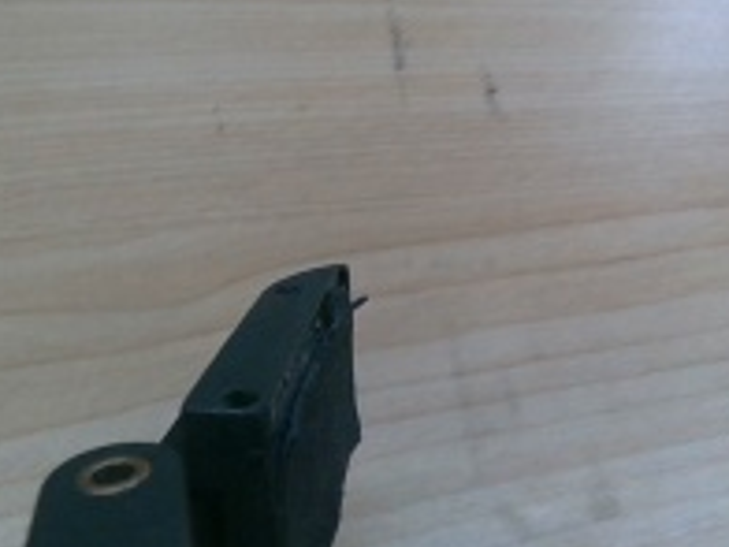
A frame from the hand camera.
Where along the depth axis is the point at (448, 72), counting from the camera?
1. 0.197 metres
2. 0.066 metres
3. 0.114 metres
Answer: 1.
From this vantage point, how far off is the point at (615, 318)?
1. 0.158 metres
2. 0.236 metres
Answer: 1.
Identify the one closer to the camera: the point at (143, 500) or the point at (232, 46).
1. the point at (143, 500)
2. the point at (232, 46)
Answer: 1.
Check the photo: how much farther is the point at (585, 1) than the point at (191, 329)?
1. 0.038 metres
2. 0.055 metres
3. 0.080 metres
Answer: 2.
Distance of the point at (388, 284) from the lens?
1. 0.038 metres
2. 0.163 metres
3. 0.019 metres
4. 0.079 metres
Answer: 2.
